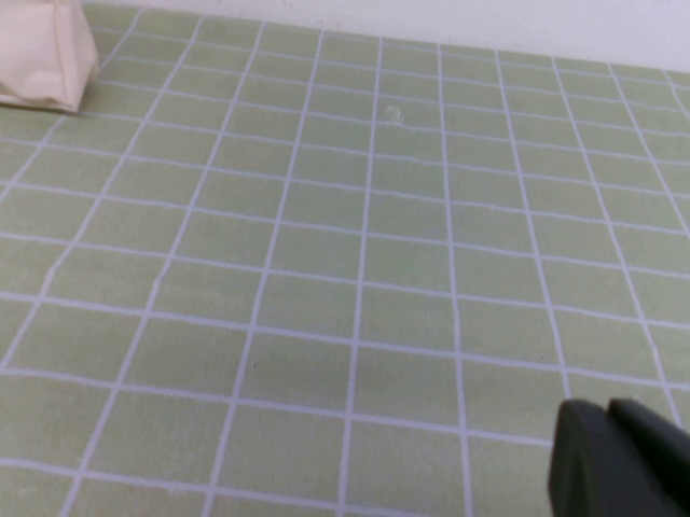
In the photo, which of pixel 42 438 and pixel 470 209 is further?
pixel 470 209

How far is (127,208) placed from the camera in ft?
1.088

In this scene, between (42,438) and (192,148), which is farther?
(192,148)

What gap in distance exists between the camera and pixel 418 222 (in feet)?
1.153

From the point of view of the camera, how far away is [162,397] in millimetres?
255

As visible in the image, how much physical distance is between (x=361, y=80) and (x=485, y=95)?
0.289 ft

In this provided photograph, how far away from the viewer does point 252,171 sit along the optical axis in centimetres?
36.6

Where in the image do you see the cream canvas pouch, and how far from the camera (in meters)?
(39, 54), 0.352 meters

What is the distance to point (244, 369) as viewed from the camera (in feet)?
0.882

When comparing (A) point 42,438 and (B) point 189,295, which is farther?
(B) point 189,295

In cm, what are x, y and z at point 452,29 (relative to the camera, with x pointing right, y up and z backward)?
(8.5, 19.0, -51.4)

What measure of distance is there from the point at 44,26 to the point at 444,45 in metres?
0.293

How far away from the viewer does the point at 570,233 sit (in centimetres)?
36.1

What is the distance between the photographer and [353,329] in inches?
11.48

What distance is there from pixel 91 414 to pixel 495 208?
235mm

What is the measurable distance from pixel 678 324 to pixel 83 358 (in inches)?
10.70

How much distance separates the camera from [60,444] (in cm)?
23.6

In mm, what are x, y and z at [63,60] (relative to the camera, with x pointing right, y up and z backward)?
(-151, 115, -356)
